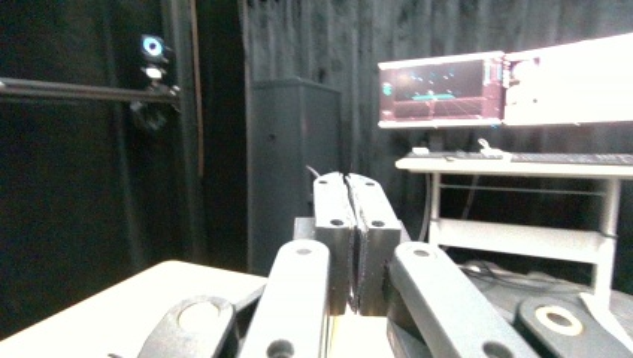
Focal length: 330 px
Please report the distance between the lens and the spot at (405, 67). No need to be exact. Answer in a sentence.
The spot at (405, 67) appears at a camera distance of 6 feet.

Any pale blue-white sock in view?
no

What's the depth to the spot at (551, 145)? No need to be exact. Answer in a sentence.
The scene depth at the spot at (551, 145) is 5 feet.

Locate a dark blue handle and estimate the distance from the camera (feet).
This image doesn't seem to have a dark blue handle in it.

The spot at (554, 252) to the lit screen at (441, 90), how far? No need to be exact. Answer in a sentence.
The spot at (554, 252) and the lit screen at (441, 90) are 3 feet apart.

